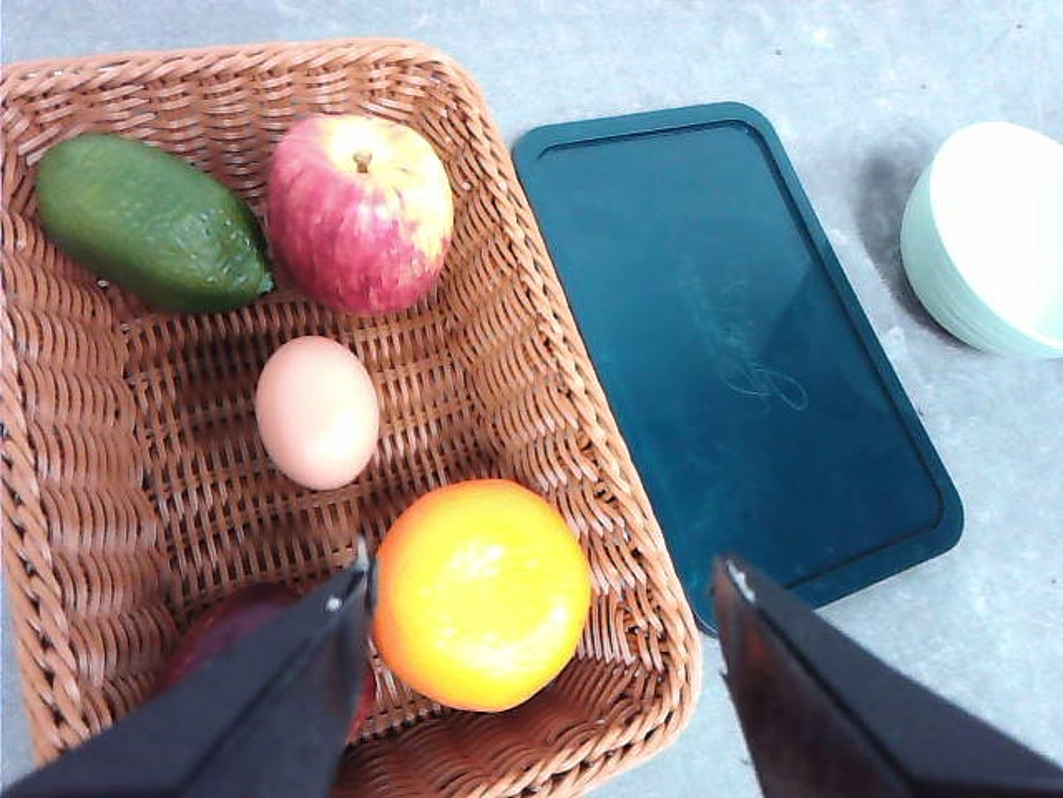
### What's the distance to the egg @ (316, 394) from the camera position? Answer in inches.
10.8

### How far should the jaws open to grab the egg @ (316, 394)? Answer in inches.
1.7

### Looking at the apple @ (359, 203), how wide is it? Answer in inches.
2.7

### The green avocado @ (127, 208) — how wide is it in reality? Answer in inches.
2.0

